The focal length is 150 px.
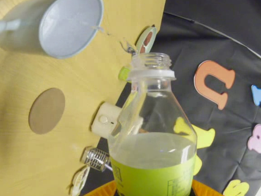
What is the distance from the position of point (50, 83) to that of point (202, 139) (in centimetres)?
86.0

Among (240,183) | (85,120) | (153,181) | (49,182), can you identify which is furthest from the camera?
(240,183)

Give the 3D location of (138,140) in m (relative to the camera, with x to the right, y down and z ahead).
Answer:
(0.004, 0.029, 0.084)

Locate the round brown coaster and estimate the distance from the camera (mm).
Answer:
(46, 110), 321 mm

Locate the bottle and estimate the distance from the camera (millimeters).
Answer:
[153, 154], 78 millimeters

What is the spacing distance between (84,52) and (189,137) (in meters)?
0.379

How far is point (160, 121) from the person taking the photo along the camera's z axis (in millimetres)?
87

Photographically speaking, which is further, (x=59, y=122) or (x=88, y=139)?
(x=88, y=139)

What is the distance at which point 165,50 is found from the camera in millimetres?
871

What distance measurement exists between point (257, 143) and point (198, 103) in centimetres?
63.9

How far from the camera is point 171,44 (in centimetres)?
87.7

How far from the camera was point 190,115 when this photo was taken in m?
0.815

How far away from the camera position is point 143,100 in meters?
0.095

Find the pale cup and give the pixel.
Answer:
(61, 24)

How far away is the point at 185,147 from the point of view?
3.14 inches

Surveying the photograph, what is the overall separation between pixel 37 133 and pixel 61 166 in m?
0.262

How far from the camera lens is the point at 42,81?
26.8cm

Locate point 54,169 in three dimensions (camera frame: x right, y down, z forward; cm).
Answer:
(-29.6, 27.5, 42.7)

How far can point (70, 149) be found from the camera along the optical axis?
1.732 feet

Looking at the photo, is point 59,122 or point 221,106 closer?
point 59,122
